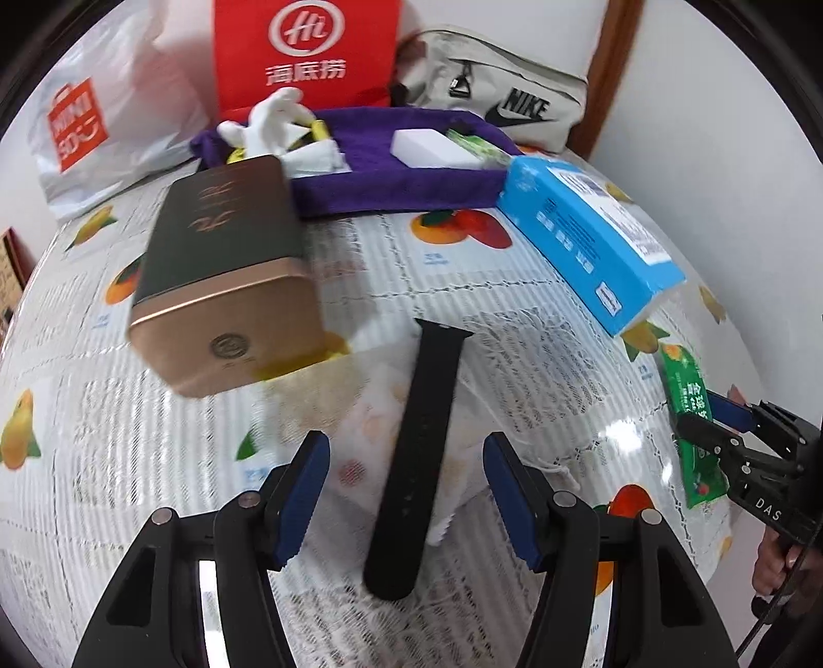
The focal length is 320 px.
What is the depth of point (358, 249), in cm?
20.2
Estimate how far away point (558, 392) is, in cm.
16.4
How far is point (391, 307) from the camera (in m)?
0.180
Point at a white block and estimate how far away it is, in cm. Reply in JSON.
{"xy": [432, 149], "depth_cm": 24.0}
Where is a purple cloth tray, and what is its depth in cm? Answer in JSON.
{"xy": [401, 185], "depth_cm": 20.9}
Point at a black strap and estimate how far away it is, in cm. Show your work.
Location: (419, 458)
Edges: (391, 457), (441, 468)
Span in the image = √((441 - 391)² + (468 - 457)²) = 51 px
Physical span ≈ 2.1 cm
Distance = focal length × physical span / span in the image = 320 × 2.1 / 51 = 13.2 cm
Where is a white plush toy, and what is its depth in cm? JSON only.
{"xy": [268, 124], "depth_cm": 19.7}
